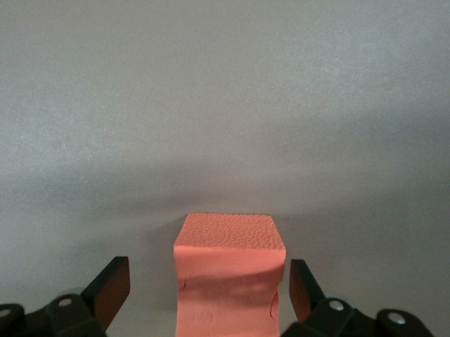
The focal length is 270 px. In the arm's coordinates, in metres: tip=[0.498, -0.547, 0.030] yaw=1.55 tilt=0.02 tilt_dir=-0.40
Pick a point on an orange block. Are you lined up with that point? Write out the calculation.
Orange block: pixel (228, 281)
Spot straight below the gripper: (210, 274)
Gap right in the picture ≈ 0.012 m
Gap up in the picture ≈ 0.008 m, ignoring height (the point only appears below the landing spot because of the viewpoint)
Picture right, in the arm's axes = (cos(yaw), sin(yaw)) = (cos(1.55), sin(1.55)) = (0.021, 1.000)
Picture up, in the arm's axes = (-sin(yaw), cos(yaw)) = (-1.000, 0.021)
Move = gap right * picture right + gap up * picture up = 0.012 * (0.021, 1.000) + 0.008 * (-1.000, 0.021) = (-0.008, 0.012) m
Goal = tip + move = (0.498, -0.547) + (-0.008, 0.012) = (0.490, -0.535) m
Length of the move = sqrt((-0.008)^2 + 0.012^2) = 0.014 m
Lined up (within 0.02 m)? 0.014 < 0.02, so yes
